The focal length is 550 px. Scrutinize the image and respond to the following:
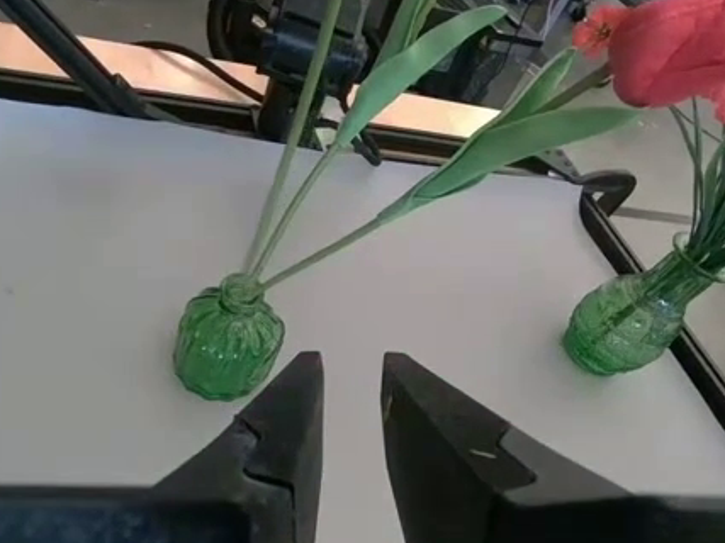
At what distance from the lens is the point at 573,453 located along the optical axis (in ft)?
1.426

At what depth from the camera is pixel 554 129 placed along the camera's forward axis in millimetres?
206

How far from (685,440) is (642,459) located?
0.057 meters

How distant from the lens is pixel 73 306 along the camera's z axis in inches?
13.88

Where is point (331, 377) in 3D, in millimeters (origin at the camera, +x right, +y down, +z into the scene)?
(-23, 77, 395)

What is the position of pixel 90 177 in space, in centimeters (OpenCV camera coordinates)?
(-22.1, -7.7, 42.5)

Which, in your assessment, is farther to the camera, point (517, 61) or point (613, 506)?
point (517, 61)

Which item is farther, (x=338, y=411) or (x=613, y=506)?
(x=338, y=411)

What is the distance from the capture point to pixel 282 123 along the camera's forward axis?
0.513 meters

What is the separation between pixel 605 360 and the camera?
0.484 metres

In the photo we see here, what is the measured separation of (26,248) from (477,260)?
0.390 meters

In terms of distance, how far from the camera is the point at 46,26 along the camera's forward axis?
378 mm

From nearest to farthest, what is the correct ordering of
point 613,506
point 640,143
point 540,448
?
point 613,506, point 540,448, point 640,143

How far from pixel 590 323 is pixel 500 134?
31.1cm

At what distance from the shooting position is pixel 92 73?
0.416 m

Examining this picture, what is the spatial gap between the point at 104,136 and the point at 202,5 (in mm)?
2248

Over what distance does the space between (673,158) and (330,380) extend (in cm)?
323.3

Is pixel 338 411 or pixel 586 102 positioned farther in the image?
pixel 338 411

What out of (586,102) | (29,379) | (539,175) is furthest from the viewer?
(539,175)

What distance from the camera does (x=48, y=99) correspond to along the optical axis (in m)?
0.453

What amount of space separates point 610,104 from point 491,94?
2.258 metres

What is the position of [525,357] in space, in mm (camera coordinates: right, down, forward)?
(137, 73, 483)

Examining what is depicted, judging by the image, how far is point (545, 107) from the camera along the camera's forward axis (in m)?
0.208
